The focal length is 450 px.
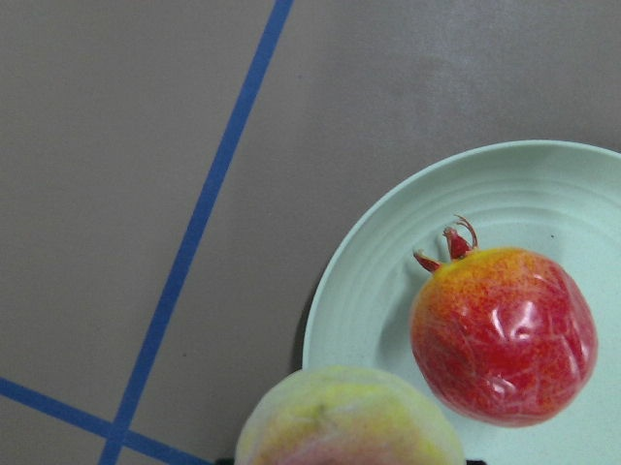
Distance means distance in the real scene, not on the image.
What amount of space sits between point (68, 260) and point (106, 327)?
4.6cm

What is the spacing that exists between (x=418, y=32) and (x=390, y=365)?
187 millimetres

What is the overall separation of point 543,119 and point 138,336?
263mm

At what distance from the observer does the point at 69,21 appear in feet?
0.88

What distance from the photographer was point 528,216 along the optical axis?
24.1 cm

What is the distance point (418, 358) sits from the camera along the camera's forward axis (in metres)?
0.20

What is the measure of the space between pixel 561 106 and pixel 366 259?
0.14 metres

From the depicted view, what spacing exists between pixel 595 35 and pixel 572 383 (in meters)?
0.19

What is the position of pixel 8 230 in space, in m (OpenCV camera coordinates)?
(-0.181, 0.000, 0.267)

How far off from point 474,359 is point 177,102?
0.21 m

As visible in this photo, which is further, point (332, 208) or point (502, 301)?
point (332, 208)

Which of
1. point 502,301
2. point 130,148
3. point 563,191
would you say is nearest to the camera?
point 502,301

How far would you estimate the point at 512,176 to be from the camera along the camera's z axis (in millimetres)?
234

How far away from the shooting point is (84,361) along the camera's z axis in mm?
264

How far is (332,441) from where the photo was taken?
0.440 ft

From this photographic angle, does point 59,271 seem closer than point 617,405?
No

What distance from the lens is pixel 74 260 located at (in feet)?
0.87

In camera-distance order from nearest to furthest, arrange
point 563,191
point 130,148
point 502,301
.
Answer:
point 502,301 → point 563,191 → point 130,148

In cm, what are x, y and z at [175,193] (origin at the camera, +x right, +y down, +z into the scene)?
(-7.9, -2.2, 26.1)

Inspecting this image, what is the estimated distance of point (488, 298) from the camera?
0.583 ft

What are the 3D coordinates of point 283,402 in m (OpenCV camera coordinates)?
(-0.010, 0.061, 0.160)

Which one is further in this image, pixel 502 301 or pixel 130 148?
pixel 130 148

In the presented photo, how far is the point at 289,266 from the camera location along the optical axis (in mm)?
257
